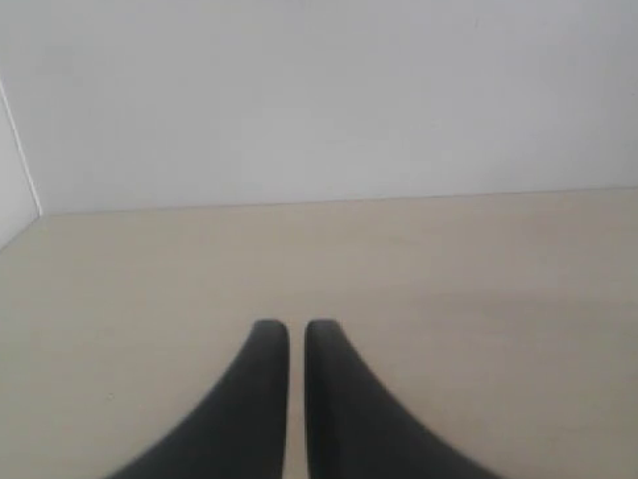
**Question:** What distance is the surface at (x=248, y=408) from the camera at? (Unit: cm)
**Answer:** 8.2 centimeters from the camera.

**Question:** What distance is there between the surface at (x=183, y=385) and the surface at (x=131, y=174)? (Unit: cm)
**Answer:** 30.5 centimeters or so.

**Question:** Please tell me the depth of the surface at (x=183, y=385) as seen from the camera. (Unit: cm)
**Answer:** It's roughly 43.4 centimeters from the lens.

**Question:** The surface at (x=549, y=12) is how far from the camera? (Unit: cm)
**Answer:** 55.0 centimeters or so.

